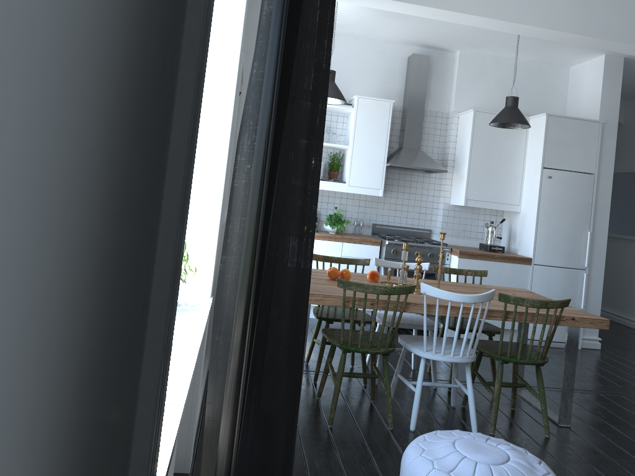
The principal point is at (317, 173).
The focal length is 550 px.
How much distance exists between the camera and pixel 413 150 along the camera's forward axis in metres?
6.03

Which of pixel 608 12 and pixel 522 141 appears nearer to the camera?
pixel 608 12

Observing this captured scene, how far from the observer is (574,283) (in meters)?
5.59

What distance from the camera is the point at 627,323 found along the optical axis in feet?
23.7

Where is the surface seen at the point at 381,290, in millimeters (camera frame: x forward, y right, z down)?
(3043, 358, 655)

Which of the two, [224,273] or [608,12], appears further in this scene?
[608,12]

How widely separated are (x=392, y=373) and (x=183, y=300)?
7.66 ft

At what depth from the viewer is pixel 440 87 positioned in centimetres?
634

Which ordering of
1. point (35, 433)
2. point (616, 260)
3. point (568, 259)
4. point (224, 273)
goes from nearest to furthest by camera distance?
point (35, 433) < point (224, 273) < point (568, 259) < point (616, 260)

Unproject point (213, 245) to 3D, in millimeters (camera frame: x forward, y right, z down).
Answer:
(2427, -462, 324)

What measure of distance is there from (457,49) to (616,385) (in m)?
3.71

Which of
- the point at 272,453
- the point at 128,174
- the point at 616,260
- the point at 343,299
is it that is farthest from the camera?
the point at 616,260

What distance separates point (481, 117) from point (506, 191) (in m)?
0.84

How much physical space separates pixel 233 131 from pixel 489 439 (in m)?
1.82

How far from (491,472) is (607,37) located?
347cm

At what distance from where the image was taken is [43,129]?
0.29 metres

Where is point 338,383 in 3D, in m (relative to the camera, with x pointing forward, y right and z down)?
(3.09, 0.12, 1.20)

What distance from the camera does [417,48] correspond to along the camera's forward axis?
20.7 ft

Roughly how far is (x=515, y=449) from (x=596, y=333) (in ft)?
13.8

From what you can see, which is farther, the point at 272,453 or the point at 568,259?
the point at 568,259

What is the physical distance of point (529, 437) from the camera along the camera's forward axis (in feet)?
10.5

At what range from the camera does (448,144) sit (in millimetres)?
6238

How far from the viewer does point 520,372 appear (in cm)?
404
